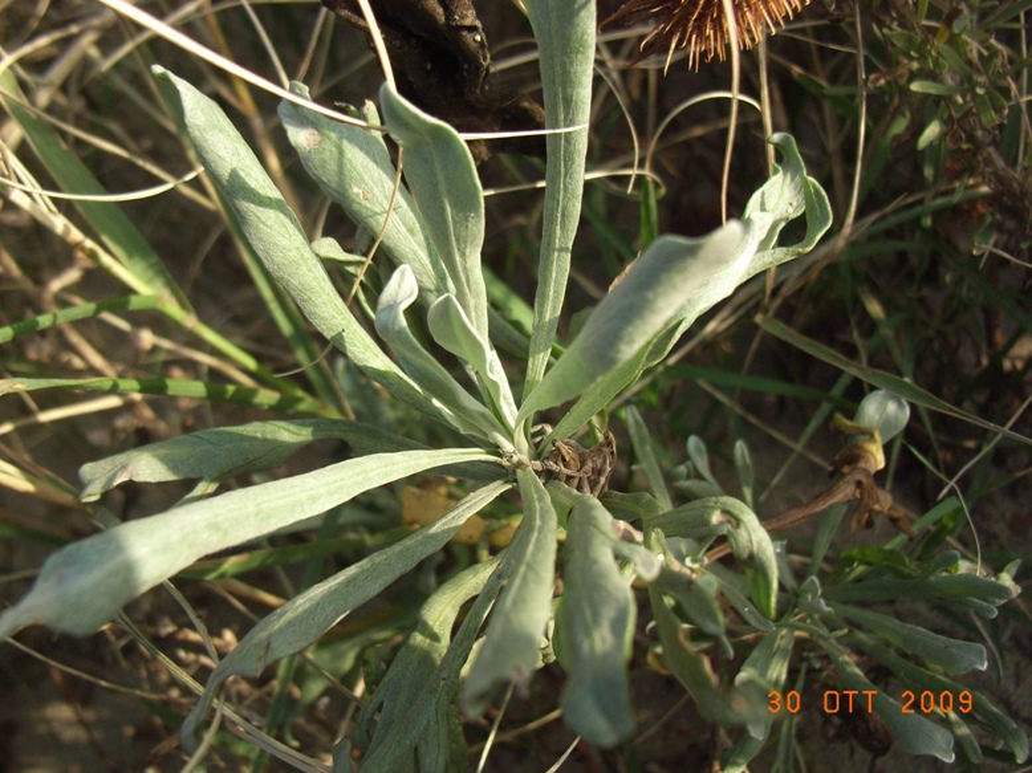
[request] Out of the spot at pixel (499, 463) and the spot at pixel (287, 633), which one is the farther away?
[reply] The spot at pixel (499, 463)
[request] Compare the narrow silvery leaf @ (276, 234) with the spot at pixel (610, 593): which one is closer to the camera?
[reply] The spot at pixel (610, 593)
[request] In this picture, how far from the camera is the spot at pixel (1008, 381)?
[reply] 26.7 centimetres
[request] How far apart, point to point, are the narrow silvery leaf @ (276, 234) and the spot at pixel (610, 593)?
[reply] 8.6 centimetres
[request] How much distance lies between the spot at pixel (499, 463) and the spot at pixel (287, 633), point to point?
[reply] 5.0 centimetres
